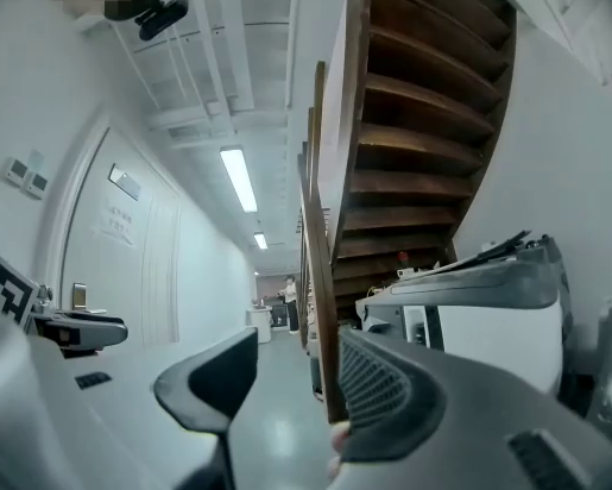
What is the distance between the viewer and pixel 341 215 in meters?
1.097

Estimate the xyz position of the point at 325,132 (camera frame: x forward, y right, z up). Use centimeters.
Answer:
(115.8, 14.1, 80.3)

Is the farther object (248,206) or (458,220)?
(248,206)

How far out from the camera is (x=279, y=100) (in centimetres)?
125.5

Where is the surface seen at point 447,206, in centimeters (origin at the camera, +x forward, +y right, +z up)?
(136.7, 127.4, 34.5)

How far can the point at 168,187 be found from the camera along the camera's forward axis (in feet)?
4.363

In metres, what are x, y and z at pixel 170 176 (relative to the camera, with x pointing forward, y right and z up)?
(1.352, -1.250, 0.638)

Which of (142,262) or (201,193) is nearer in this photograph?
(142,262)

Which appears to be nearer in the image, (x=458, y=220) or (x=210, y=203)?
(x=458, y=220)

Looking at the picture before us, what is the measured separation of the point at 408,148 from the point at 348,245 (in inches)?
31.34

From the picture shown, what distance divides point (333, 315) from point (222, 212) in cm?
261.4

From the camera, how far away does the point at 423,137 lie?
35.98 inches

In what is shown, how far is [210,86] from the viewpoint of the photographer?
2.788 feet

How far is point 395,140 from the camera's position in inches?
33.81

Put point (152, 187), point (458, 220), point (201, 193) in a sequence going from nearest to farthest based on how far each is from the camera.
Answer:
point (152, 187) < point (458, 220) < point (201, 193)

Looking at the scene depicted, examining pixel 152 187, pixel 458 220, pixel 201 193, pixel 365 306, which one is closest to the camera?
pixel 365 306

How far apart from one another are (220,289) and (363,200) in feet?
7.829

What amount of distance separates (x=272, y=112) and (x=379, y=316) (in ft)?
4.737

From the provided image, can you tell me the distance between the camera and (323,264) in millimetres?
1367

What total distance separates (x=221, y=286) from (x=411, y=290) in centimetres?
271.1

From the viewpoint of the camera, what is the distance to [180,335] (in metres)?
1.282

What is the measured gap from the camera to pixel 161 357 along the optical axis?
3.188 feet

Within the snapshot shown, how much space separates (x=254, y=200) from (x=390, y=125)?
1735 mm
